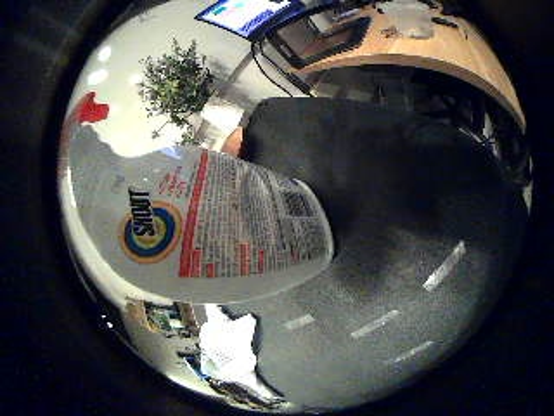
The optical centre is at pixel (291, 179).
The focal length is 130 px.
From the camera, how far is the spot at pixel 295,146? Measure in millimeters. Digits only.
204

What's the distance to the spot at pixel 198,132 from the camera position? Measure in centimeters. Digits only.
42.4

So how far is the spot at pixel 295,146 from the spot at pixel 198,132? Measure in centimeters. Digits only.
45.8

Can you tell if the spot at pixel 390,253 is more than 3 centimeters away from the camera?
Yes

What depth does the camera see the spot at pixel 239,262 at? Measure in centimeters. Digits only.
5.2

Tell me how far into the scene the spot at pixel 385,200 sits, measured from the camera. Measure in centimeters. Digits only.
9.4

